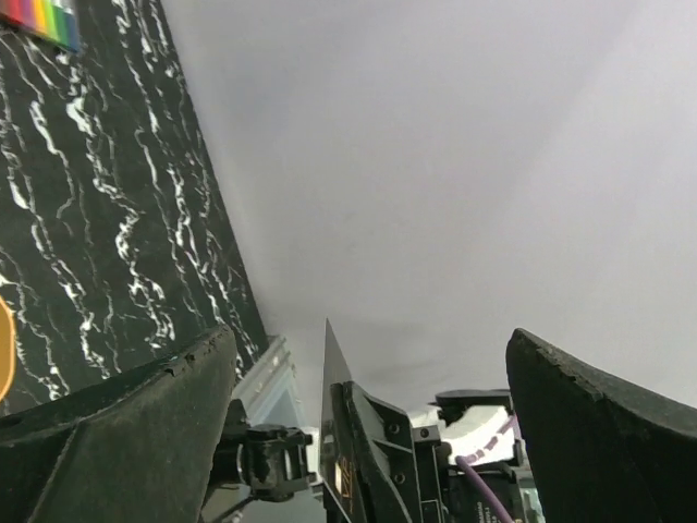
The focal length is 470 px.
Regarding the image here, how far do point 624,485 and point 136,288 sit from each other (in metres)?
0.593

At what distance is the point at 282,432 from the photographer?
59.3 cm

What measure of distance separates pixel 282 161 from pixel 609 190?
500 mm

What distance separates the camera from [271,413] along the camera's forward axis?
0.821m

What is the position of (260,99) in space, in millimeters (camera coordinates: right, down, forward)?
(-137, -255, 751)

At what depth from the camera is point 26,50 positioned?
1.609ft

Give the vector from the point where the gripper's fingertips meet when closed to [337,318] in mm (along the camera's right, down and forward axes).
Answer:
(-26, 83, 696)

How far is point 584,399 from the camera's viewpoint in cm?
7.8

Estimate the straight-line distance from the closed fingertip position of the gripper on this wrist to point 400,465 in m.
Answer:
0.172

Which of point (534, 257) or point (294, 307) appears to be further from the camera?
point (294, 307)

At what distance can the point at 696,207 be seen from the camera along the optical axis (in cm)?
63.1

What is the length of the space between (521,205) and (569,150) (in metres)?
0.101

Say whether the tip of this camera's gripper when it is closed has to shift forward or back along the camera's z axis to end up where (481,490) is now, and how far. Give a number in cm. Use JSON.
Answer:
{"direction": "forward", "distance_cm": 18.9}

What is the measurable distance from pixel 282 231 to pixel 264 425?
0.326 meters

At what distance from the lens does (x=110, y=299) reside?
0.539m

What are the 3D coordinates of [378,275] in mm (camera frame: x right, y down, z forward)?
(52, 23, 795)

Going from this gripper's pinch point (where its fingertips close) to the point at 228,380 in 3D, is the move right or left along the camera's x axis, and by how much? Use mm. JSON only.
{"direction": "left", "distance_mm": 38}

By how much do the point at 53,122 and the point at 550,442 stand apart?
0.573 m

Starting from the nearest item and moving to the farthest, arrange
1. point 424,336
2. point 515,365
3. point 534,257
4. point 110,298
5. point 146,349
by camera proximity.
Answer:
point 515,365, point 110,298, point 146,349, point 534,257, point 424,336

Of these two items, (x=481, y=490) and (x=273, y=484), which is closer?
(x=481, y=490)

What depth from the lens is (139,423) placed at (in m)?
0.077

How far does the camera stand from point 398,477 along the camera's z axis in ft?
0.920

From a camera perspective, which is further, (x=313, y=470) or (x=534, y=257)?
(x=534, y=257)

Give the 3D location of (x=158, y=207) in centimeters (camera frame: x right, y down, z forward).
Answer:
(-25.1, -7.1, 63.9)

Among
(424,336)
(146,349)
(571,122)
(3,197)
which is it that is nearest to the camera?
(3,197)

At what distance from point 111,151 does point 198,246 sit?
0.596 feet

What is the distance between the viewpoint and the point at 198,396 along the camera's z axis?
102 mm
